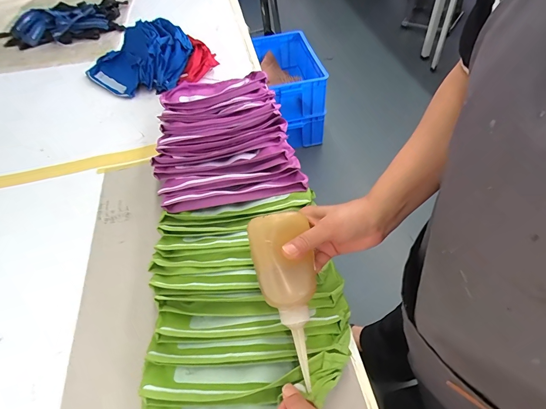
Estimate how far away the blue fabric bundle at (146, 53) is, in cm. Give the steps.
Edges: (179, 26), (115, 94)
Actual size: about 25.2 cm
Apparent size = sqrt((179 - 115)^2 + (94 - 26)^2) = 93 px
Focal length: about 330 px
Depth = focal length * actual size / apparent size = 330 * 25.2 / 93 = 89.4 cm
